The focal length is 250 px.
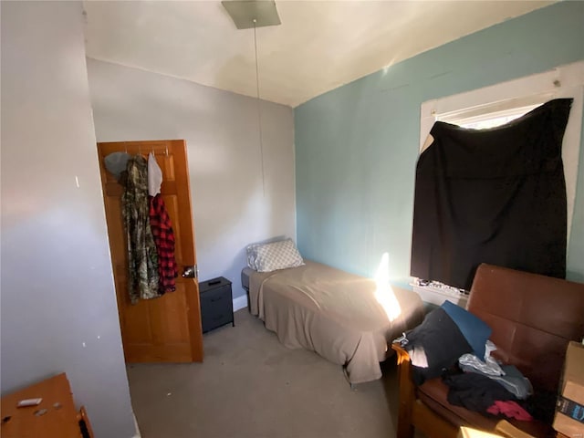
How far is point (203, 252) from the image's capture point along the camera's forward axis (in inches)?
110

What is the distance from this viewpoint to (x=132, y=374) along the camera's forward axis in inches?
81.8

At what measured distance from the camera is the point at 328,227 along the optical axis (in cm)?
319

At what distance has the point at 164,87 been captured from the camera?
2418 millimetres

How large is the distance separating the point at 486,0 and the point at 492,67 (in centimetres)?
45

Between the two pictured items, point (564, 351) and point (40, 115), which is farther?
point (564, 351)

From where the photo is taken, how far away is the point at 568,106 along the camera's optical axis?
1.53 meters

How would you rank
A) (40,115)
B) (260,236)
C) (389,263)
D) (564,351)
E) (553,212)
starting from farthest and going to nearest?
(260,236) > (389,263) > (553,212) > (564,351) > (40,115)

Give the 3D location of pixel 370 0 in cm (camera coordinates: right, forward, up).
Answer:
(49, 152, 134)

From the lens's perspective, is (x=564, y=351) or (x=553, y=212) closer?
(x=564, y=351)

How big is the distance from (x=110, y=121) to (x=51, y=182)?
1.40 metres

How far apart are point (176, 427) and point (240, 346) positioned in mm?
858

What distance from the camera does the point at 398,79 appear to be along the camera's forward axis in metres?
2.32

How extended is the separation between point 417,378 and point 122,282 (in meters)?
2.25

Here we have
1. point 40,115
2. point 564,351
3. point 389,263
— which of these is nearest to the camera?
point 40,115

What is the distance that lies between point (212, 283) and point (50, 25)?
227cm

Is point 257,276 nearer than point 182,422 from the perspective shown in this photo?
No

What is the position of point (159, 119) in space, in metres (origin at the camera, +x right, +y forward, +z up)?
(-1.31, 2.43, 0.98)

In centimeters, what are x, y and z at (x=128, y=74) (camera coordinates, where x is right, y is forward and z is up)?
(-148, 222, 130)

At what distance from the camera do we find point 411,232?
2350 millimetres

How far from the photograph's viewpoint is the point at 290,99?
10.4 feet

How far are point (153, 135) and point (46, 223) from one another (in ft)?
5.19

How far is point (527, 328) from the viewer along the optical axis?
146cm
